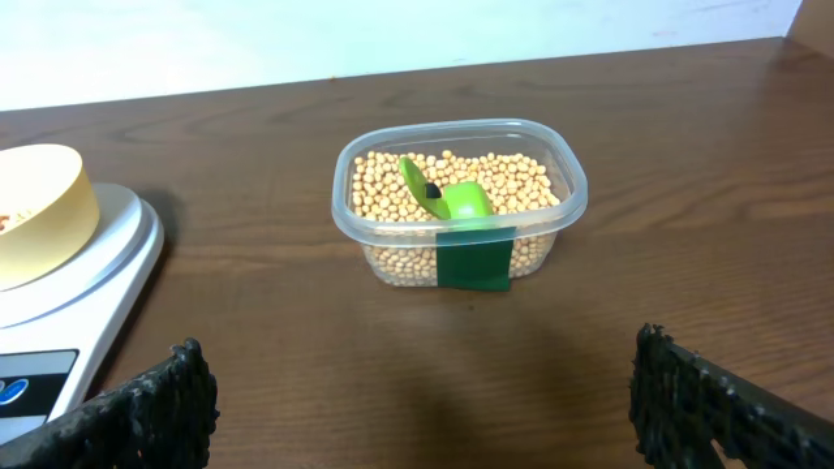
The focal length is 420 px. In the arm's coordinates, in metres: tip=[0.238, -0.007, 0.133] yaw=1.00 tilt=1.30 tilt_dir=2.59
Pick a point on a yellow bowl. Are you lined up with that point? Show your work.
Yellow bowl: pixel (68, 206)
Going straight down, the gripper lands: below the picture
Gap right in the picture ≈ -0.230 m
Gap up in the picture ≈ 0.167 m
Picture right, in the arm's axes = (cos(yaw), sin(yaw)) = (cos(1.00), sin(1.00)) = (0.540, 0.841)
Picture up, in the arm's axes = (-sin(yaw), cos(yaw)) = (-0.841, 0.540)
Move = gap right × picture right + gap up × picture up = -0.230 × (0.540, 0.841) + 0.167 × (-0.841, 0.540) = (-0.265, -0.103) m
Goal = tip + move = (0.238, -0.007) + (-0.265, -0.103) = (-0.027, -0.110) m
Distance to move = √((-0.265)² + (-0.103)²) = 0.284 m
Lined up (within 0.02 m)? 0.284 ≥ 0.02, so no
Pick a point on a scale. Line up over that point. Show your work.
Scale: pixel (65, 312)
Going straight down, the gripper lands: below the picture
Gap right in the picture ≈ -0.238 m
Gap up in the picture ≈ 0.125 m
Picture right, in the arm's axes = (cos(yaw), sin(yaw)) = (cos(1.00), sin(1.00)) = (0.540, 0.841)
Picture up, in the arm's axes = (-sin(yaw), cos(yaw)) = (-0.841, 0.540)
Move = gap right × picture right + gap up × picture up = -0.238 × (0.540, 0.841) + 0.125 × (-0.841, 0.540) = (-0.234, -0.133) m
Goal = tip + move = (0.238, -0.007) + (-0.234, -0.133) = (0.004, -0.140) m
Distance to move = √((-0.234)² + (-0.133)²) = 0.269 m
Already lined up (within 0.02 m)? 0.269 ≥ 0.02, so no
